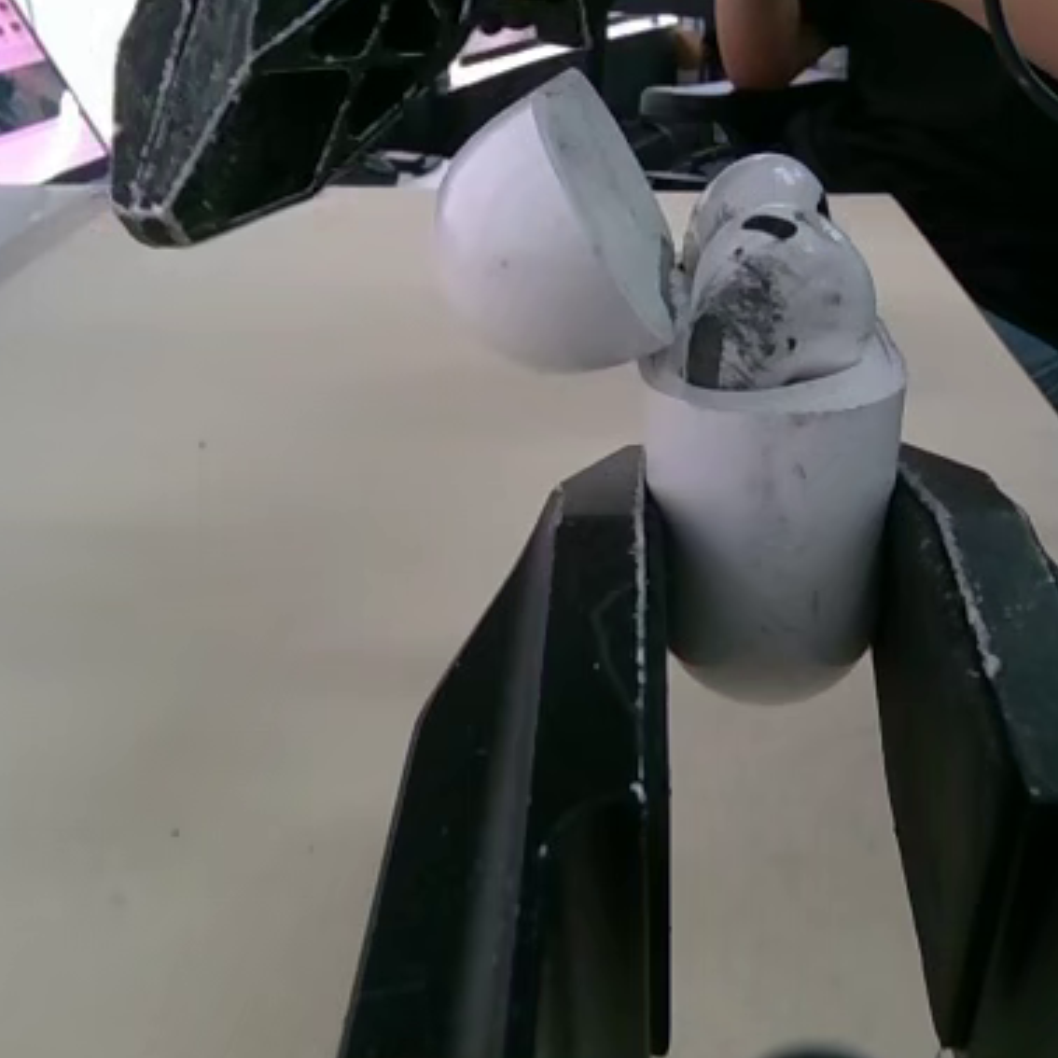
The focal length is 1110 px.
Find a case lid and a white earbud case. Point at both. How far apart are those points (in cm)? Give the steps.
Case lid: at (558, 222), depth ≈ 7.2 cm
White earbud case: at (768, 524), depth ≈ 7.8 cm
Offset across the image ≈ 2.5 cm
Depth offset = 7.8 - 7.2 = 0.6 cm
Distance = sqrt(offset across the image^2 + depth offset^2) = sqrt(2.5^2 + 0.6^2) = 2.6 cm
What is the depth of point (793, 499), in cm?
7.8
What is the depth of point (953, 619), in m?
0.070
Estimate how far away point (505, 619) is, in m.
0.072
